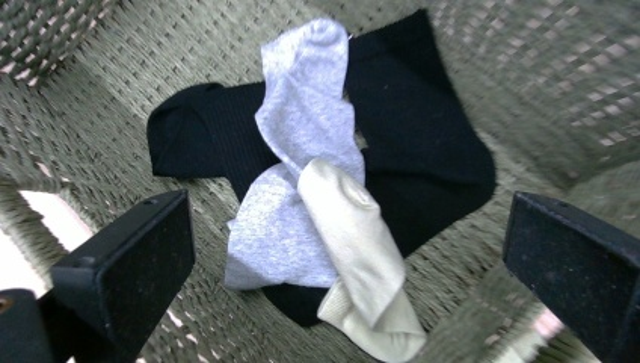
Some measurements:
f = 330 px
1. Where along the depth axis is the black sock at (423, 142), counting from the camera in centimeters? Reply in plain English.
The image puts the black sock at (423, 142) at a depth of 23cm.
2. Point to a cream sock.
(355, 242)
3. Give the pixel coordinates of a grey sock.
(302, 114)
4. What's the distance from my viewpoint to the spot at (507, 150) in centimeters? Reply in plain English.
The depth of the spot at (507, 150) is 23cm.
